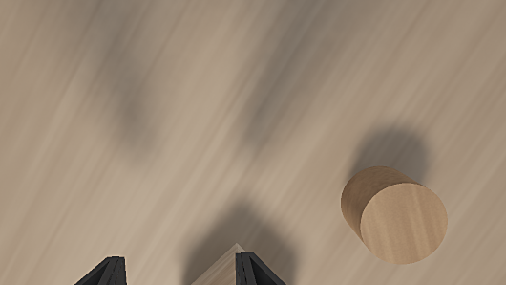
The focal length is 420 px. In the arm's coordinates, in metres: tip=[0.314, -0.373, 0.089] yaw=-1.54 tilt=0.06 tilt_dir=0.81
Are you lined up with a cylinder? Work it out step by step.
Cylinder: at (393, 214)
Where the gripper would land: (191, 220)
Offset right in the picture ≈ 0.082 m
Offset up in the picture ≈ 0.011 m
Picture right, in the arm's axes = (cos(yaw), sin(yaw)) = (cos(-1.54), sin(-1.54)) = (0.031, -1.000)
Picture up, in the arm's axes = (-sin(yaw), cos(yaw)) = (1.000, 0.031)
Move = offset right · picture right + offset up · picture up = 0.082 · (0.031, -1.000) + 0.011 · (1.000, 0.031) = (0.014, -0.082) m
Target = tip + move = (0.314, -0.373) + (0.014, -0.082) = (0.328, -0.455) m
Distance to move = √(0.014² + (-0.082)²) = 0.083 m
Lined up (within 0.02 m)? 0.083 ≥ 0.02, so no
